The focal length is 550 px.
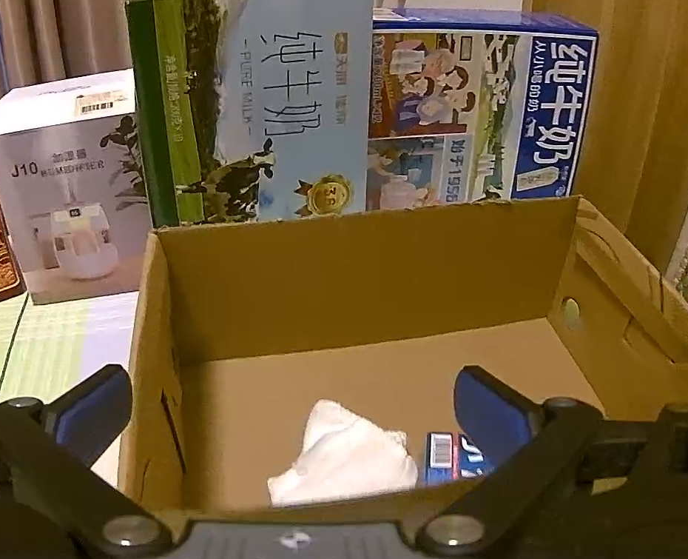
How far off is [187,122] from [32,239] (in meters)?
0.177

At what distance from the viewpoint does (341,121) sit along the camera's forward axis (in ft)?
1.557

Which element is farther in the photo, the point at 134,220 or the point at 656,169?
the point at 656,169

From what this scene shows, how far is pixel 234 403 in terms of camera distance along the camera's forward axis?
1.333ft

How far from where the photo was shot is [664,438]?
80 millimetres

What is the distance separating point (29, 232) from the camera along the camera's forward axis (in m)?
0.429

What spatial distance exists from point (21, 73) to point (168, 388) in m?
1.130

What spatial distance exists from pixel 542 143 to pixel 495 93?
9.4 centimetres

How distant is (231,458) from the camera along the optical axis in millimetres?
368

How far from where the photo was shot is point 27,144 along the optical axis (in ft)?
1.257

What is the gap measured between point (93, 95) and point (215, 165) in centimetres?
12.4

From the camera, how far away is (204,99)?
0.418 meters

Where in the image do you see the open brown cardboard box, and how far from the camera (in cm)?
[368,287], 42.1 cm

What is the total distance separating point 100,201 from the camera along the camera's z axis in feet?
1.435

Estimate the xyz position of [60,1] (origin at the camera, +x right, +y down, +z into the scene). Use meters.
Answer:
(-0.668, -0.656, 1.066)

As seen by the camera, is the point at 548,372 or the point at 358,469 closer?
the point at 358,469

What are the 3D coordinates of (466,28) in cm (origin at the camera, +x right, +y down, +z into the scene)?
(12.4, -24.3, 49.3)

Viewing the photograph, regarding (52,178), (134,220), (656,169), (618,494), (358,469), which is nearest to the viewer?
(618,494)

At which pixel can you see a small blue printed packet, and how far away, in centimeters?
(453, 454), 34.1 centimeters
